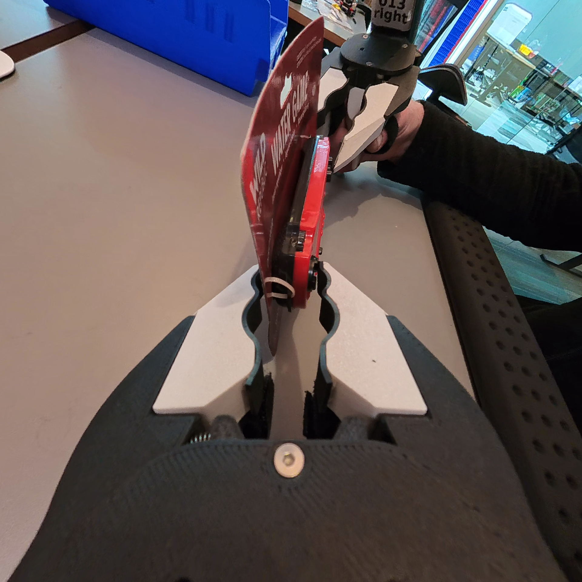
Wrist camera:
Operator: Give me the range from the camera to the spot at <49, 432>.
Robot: 123 millimetres.
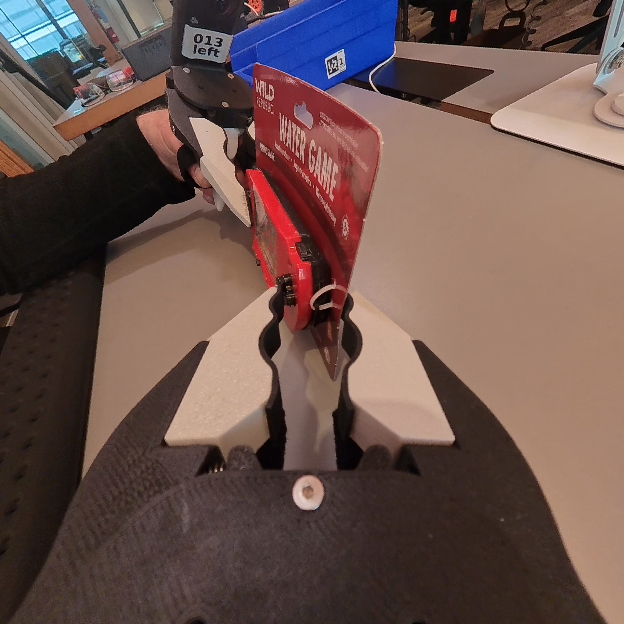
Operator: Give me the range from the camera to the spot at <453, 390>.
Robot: 75 millimetres.
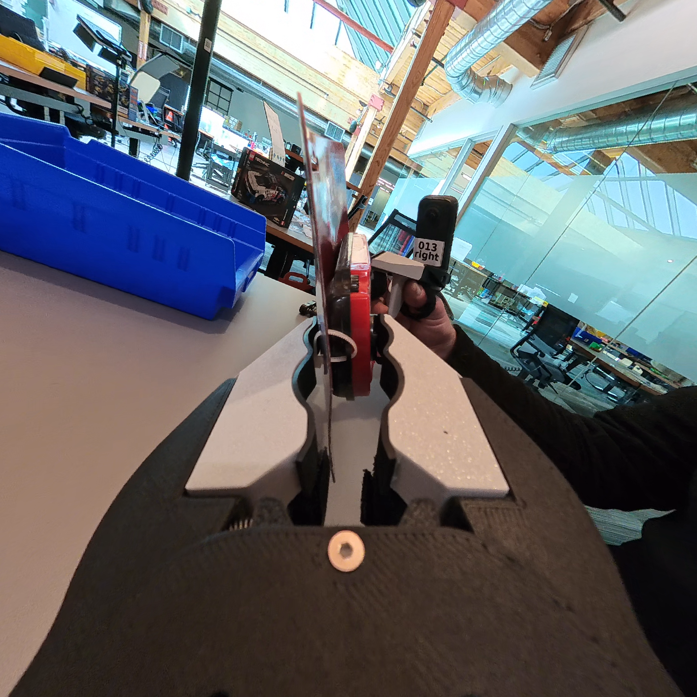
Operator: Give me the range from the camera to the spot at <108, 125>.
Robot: 2245 millimetres.
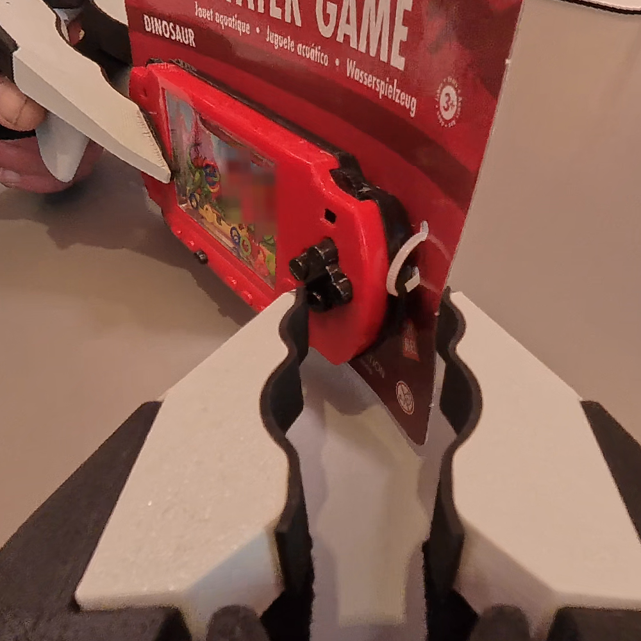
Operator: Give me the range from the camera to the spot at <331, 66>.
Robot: 143 millimetres.
